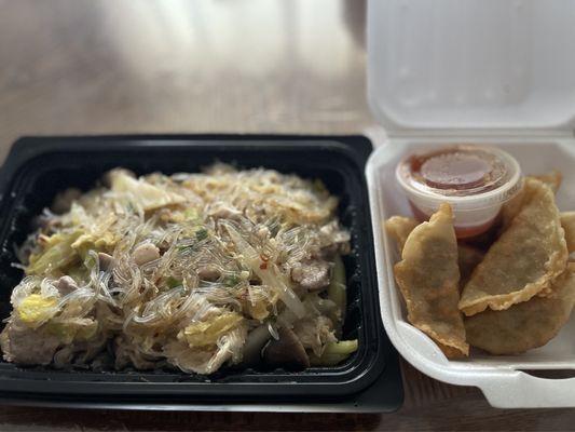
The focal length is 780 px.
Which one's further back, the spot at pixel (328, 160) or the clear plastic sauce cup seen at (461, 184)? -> The spot at pixel (328, 160)
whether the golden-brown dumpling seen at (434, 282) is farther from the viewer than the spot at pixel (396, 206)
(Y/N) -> N
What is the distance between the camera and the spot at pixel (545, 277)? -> 386 mm
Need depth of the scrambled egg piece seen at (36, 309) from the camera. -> 391 mm
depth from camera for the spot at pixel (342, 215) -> 472 mm
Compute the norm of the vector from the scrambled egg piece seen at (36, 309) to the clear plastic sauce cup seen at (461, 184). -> 232 mm
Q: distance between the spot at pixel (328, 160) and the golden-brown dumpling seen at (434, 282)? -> 129 mm
